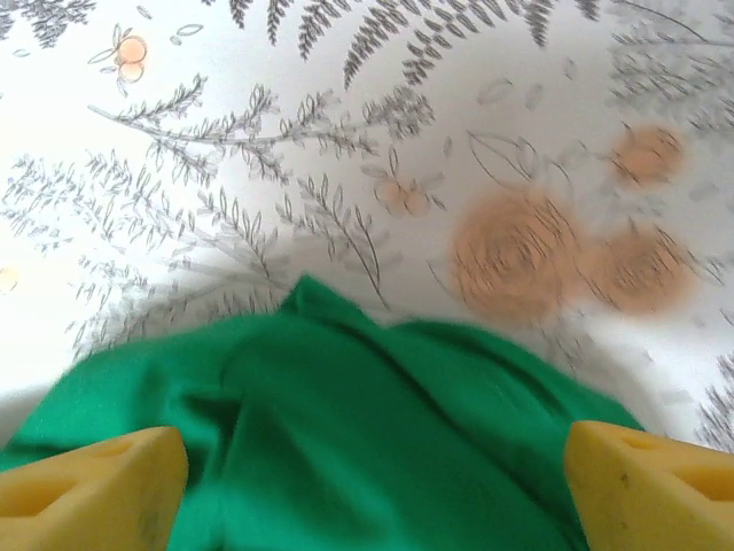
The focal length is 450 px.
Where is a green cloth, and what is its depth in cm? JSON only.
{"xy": [337, 431], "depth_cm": 11.2}
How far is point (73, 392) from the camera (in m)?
0.132
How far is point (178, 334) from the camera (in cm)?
15.9
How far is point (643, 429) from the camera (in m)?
0.144
